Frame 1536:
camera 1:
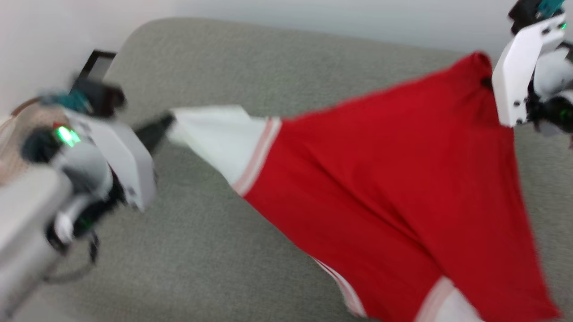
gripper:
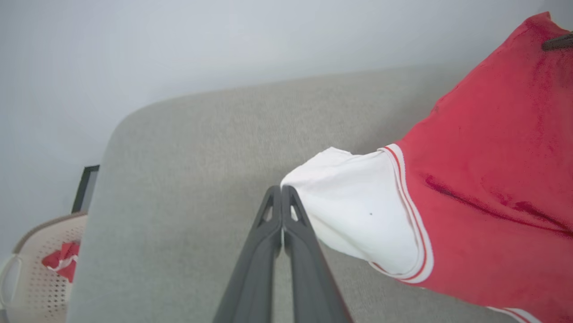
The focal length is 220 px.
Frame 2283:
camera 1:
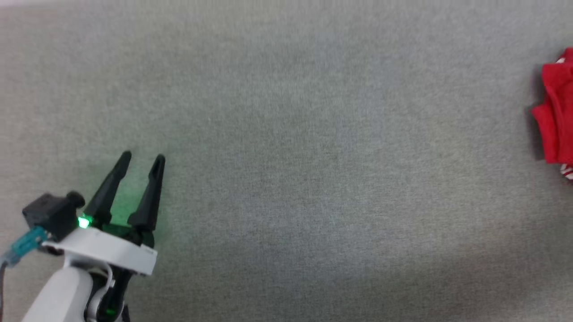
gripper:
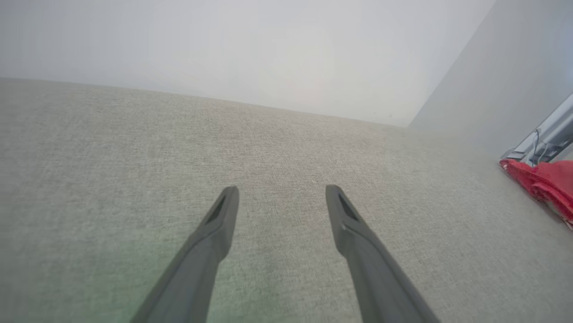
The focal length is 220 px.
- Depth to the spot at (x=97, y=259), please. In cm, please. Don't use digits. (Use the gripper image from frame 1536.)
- Twenty-six centimetres
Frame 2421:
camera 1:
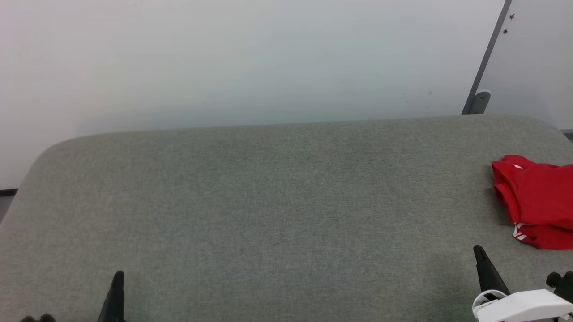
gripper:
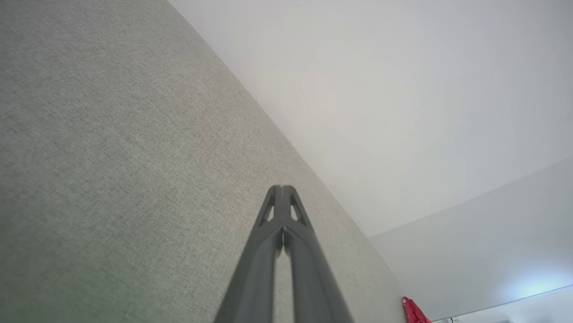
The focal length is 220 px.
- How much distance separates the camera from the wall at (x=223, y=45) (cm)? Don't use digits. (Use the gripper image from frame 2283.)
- Thirty-nine centimetres
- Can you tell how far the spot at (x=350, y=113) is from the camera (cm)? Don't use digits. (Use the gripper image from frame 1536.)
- Thirty-three centimetres
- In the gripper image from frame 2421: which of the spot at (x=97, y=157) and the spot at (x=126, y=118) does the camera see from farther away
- The spot at (x=126, y=118)
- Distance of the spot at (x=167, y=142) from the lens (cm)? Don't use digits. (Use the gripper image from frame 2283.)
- Nineteen centimetres
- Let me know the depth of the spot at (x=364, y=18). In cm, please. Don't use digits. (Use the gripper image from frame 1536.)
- Forty-six centimetres
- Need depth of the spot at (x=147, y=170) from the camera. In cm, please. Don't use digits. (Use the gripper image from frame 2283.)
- Sixteen centimetres
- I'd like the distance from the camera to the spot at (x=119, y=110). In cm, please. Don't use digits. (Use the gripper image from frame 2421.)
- Eighteen centimetres
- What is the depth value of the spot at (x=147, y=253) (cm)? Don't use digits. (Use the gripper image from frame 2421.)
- Fifteen centimetres
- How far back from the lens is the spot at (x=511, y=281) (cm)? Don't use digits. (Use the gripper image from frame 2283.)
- Sixteen centimetres
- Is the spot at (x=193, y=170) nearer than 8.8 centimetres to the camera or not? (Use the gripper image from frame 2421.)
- Nope
